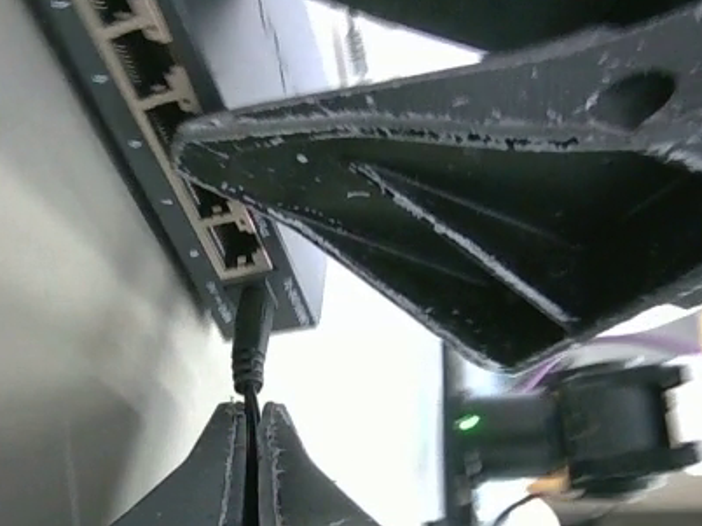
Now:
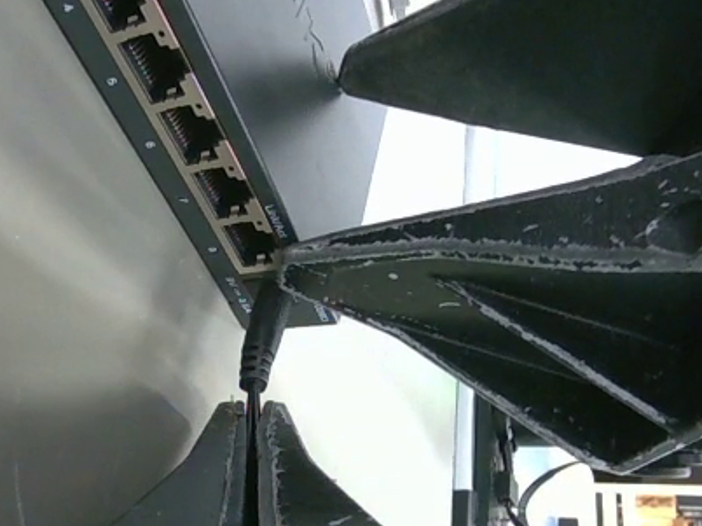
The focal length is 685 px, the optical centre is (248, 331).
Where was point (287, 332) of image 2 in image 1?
[273, 336]
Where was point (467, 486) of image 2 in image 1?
[433, 516]
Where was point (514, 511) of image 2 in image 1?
out of view
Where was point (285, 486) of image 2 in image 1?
on the gripper
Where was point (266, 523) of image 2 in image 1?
on the gripper
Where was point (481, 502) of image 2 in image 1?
out of view
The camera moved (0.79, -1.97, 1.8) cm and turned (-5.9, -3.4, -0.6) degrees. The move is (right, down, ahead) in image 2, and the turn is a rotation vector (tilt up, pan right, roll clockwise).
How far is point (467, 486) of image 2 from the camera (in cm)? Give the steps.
Match in image 1: (433, 516)
Lens distortion: small
Without the rotation = (433, 516) rotated by (5.9, 3.4, 0.6) degrees = (471, 447)
Disparity in y = 447 - 486 = -39 px
Pixels from centre = 447 - 331 = 116 px
Depth = (focal length × move down - pixels from centre × move ahead) / disparity = (685 × (-1.97) - 116 × 1.8) / (-39) = (-1349.45 - 208.8) / (-39) = -1558.25 / (-39) = 40.0 cm
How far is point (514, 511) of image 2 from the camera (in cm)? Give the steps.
Match in image 1: out of view, so can't triangulate
Estimated depth ≈ 46.9 cm
